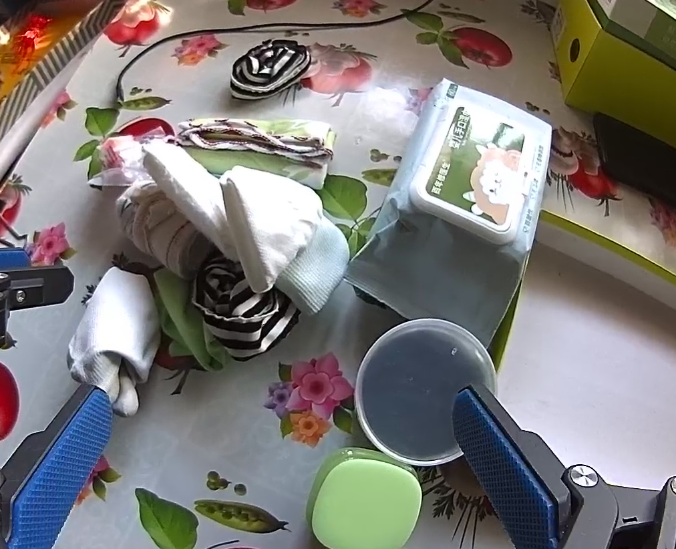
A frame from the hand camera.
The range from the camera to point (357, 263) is 0.24 m.
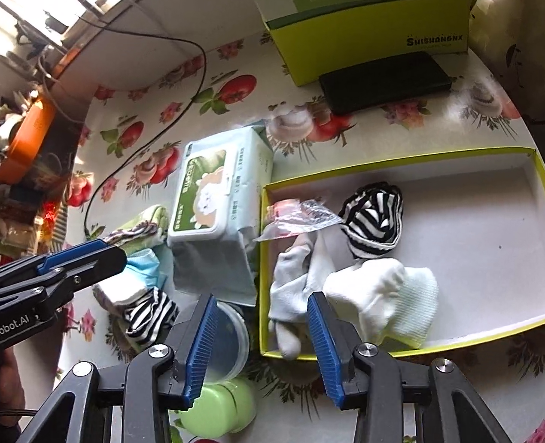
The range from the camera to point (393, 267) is 0.17 m.
